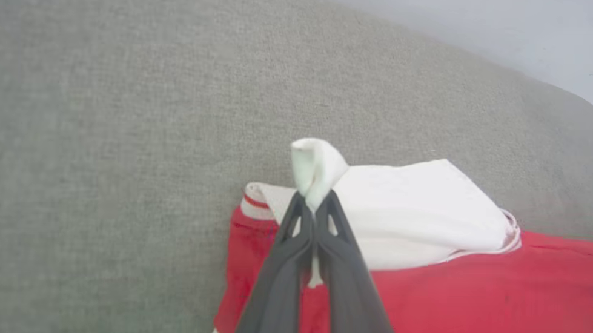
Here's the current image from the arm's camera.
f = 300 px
What depth would a depth sensor at the camera report for the spot at pixel column 241, row 108? Tell me briefly.

About 8.4 inches from the camera.

Which of the spot at pixel column 24, row 326 and the garment at pixel column 458, row 306 is the camera farther from? Answer in a sentence.

The garment at pixel column 458, row 306 is further.

Give me the difference in range between the spot at pixel column 575, row 275 and the spot at pixel column 83, row 135, the first being farther. Answer in a sentence.

Depth difference is 3.4 inches.

Is the spot at pixel column 1, row 211 in front of the spot at pixel column 228, row 26, as seen from the camera?

yes

What's the camera's distance to the spot at pixel column 139, row 162? Tell me briefly.

About 7.0 inches from the camera.

How distant is the garment at pixel column 458, row 306 from the spot at pixel column 139, row 162? Answer in a sentence.

That's roughly 9.4 inches.

Find the real distance, not the image one, between the spot at pixel column 1, row 211 and the spot at pixel column 228, row 26. Answer in a sentence.

I get 7.3 inches.

